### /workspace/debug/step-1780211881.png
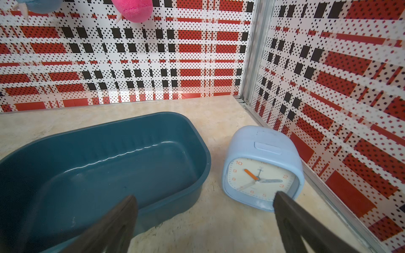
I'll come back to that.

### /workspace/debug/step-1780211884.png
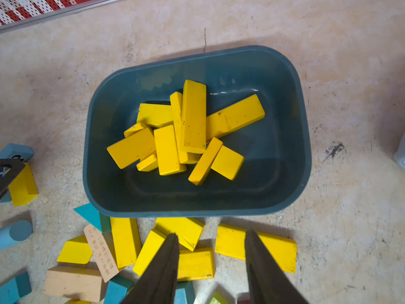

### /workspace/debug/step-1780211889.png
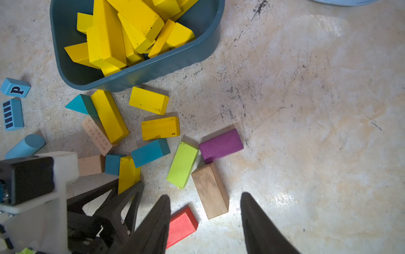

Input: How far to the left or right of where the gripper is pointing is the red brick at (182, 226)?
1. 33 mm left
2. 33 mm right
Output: 1
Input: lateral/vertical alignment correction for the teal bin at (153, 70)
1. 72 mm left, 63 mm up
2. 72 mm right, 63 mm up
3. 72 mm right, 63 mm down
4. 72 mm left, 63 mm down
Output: 1
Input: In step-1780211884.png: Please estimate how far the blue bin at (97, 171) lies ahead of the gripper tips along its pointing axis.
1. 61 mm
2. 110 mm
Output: 2
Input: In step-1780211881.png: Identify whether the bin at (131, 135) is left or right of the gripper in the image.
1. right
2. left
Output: 2
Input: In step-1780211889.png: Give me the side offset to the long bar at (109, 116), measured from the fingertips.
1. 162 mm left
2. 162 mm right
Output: 1
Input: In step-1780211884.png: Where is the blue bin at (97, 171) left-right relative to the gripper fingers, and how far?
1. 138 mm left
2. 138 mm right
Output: 1
